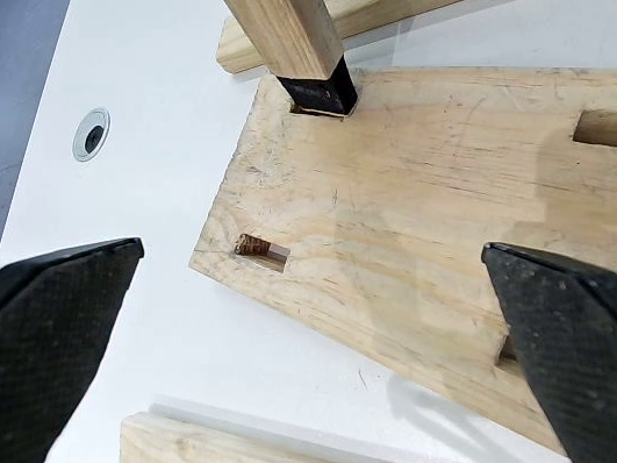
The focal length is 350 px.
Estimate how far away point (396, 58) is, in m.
0.213
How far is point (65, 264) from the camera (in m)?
0.070
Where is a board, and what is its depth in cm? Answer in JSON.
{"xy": [368, 212], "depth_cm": 17.0}
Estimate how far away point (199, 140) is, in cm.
28.6
